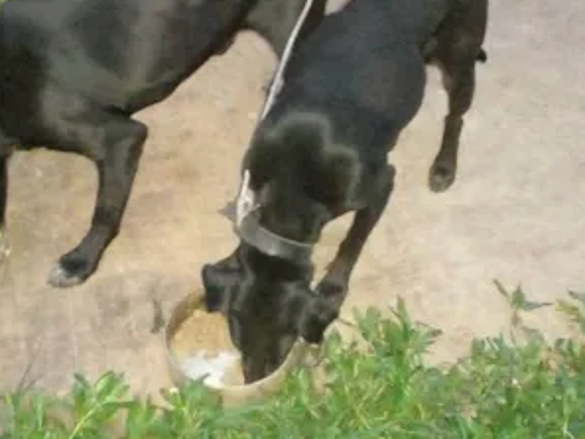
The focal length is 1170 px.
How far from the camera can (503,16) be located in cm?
432

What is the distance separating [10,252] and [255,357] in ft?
3.14

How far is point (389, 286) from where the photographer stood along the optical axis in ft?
11.4

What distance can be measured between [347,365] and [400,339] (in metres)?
0.18

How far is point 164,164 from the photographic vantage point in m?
3.80

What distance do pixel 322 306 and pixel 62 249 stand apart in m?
0.98

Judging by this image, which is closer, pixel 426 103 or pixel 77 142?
pixel 77 142

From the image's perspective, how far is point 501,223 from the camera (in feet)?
12.0

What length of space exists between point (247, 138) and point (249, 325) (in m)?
1.10

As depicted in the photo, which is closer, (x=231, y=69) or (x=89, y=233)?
(x=89, y=233)

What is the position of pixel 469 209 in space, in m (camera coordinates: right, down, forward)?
(0.55, -0.03, 3.69)

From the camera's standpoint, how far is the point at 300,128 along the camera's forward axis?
118 inches

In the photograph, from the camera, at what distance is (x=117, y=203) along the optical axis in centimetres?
336

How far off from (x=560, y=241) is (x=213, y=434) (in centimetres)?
129

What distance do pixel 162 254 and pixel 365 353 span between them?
72 cm

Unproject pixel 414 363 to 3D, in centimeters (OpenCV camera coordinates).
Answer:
(33, 39, 321)

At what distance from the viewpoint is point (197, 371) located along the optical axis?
3.17 metres

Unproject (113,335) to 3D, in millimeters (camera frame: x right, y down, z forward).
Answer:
(-510, 331, 3312)

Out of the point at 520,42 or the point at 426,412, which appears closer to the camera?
the point at 426,412

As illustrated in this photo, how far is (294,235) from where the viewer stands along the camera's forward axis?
118 inches

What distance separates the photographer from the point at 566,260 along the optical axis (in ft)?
11.7
